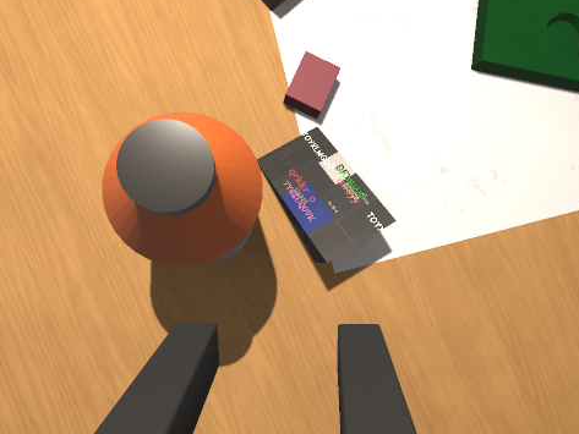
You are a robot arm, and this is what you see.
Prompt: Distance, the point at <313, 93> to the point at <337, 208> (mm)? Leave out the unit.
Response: 79

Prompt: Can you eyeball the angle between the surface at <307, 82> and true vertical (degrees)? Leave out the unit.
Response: 90

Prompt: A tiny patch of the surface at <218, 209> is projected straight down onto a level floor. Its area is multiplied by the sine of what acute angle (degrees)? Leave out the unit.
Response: 32

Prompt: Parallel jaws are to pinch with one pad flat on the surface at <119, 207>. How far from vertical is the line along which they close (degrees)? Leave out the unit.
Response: 58

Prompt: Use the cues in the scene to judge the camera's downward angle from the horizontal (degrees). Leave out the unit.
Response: 82

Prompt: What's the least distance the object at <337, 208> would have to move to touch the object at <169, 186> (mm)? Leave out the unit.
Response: 14

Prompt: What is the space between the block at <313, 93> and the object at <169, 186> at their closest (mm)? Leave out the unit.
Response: 59

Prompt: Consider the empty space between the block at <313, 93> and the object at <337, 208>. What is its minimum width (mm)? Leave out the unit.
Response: 5

